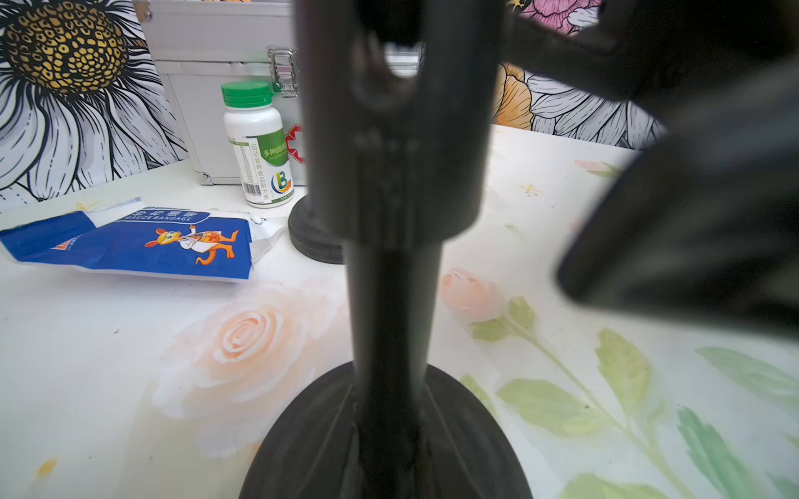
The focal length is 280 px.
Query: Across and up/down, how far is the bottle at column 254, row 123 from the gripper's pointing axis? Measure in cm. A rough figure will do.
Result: 12 cm to the left, then 6 cm up
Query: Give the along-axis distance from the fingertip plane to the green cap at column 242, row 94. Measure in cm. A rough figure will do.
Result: 22 cm
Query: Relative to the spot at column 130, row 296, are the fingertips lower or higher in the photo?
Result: lower
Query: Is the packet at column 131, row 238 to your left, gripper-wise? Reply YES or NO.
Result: YES
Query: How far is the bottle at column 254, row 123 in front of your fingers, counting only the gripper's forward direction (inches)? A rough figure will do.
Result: 8 in
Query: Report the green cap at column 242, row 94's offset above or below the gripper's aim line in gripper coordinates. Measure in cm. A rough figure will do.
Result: 8 cm up
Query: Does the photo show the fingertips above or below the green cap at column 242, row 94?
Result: below
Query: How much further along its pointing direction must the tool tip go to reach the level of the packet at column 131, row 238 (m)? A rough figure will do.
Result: 0.11 m
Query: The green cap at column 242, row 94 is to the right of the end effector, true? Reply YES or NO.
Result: NO
